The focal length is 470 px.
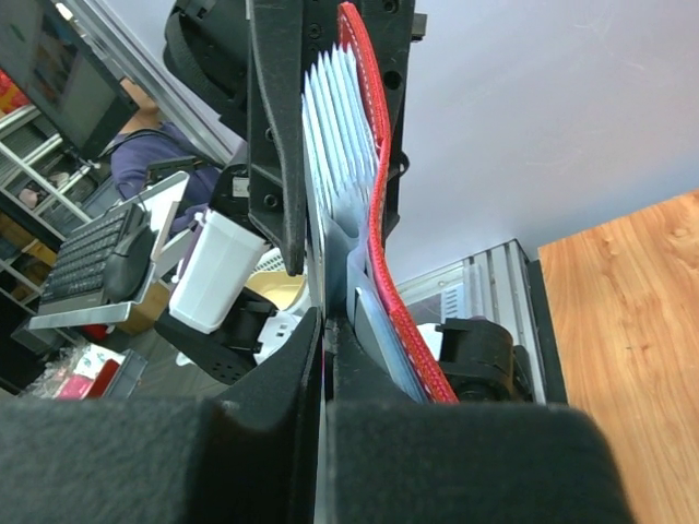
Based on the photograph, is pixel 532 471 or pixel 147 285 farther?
pixel 147 285

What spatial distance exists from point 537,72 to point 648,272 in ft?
0.894

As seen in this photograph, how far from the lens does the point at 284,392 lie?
0.270 feet

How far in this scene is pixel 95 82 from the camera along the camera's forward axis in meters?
0.517

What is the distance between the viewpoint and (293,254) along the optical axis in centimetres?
16.4

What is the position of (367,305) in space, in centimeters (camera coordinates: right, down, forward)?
(0.5, 1.2, 13.3)

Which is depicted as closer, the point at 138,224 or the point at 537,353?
the point at 537,353

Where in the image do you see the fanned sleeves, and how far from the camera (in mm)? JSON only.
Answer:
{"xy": [336, 121], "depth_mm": 166}

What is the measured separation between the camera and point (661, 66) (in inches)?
21.22

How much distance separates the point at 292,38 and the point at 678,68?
0.555 metres

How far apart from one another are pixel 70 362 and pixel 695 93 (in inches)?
153.23

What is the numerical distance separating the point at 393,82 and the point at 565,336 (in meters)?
0.467

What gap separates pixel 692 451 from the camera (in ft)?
1.320

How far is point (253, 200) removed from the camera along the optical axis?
21.2 centimetres

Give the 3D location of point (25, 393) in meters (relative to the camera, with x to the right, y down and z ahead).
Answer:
(-2.428, 0.987, 3.483)

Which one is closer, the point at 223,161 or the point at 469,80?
the point at 469,80

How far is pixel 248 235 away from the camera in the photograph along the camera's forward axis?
372 millimetres

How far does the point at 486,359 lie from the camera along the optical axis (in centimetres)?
43.5

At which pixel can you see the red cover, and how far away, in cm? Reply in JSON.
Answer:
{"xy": [377, 226], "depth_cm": 14.9}
